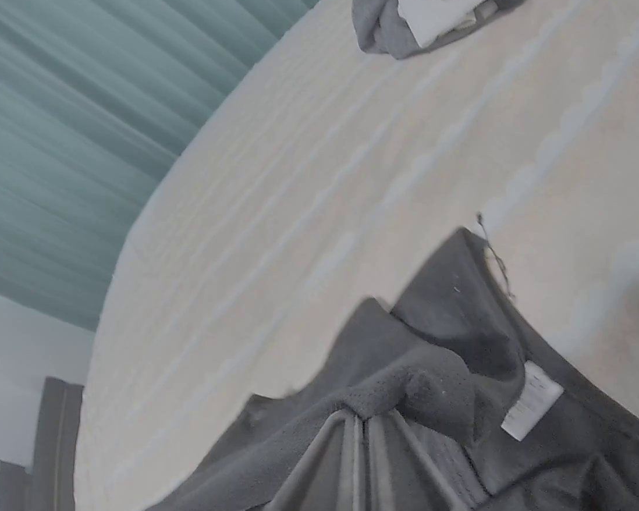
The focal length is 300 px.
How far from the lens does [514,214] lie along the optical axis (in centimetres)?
14.8

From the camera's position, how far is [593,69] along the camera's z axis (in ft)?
0.44

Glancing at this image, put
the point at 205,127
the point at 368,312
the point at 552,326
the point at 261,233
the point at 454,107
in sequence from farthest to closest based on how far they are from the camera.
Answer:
1. the point at 205,127
2. the point at 261,233
3. the point at 454,107
4. the point at 368,312
5. the point at 552,326

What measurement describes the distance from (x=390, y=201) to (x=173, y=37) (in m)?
1.47

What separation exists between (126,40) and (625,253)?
66.36 inches

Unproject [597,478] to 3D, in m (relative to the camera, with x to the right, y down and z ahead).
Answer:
(0.101, 0.086, 0.068)

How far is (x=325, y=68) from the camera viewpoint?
46.3cm

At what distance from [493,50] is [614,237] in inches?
8.05

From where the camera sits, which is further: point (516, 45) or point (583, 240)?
point (516, 45)

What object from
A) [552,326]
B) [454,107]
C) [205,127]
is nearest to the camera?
[552,326]

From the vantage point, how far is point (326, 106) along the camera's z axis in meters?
0.38

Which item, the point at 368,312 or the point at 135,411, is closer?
the point at 368,312

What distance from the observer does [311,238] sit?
0.27m

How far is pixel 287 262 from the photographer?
28.2 cm

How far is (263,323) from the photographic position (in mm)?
268

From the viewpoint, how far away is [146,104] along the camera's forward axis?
1.27 m

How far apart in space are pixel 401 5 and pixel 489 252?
30.7cm

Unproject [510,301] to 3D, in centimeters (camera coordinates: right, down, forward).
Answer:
(9.5, 2.3, 13.2)

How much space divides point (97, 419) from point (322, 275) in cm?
72.9

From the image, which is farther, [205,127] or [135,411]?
[205,127]

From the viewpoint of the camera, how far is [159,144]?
1.42 metres

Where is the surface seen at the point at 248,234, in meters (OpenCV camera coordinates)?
(-0.087, -0.025, 0.367)

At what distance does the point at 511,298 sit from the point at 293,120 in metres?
0.41
